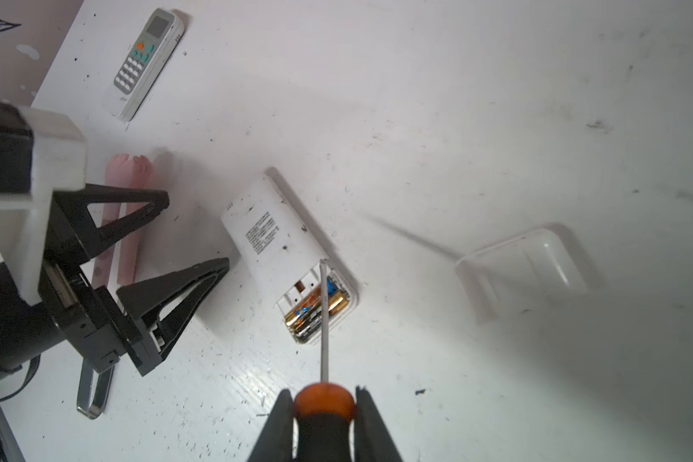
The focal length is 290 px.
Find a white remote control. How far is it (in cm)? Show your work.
Pixel: (149, 52)
Edge pixels: (112, 114), (173, 13)
Size in the image = sqrt((173 - 112)^2 + (114 - 13)^2) = 118 px
Real size: about 13.3 cm
Distance = focal length * real size / size in the image = 290 * 13.3 / 118 = 32.7 cm
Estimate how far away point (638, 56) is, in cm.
16.5
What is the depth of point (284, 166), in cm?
24.4
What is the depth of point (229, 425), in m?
0.216
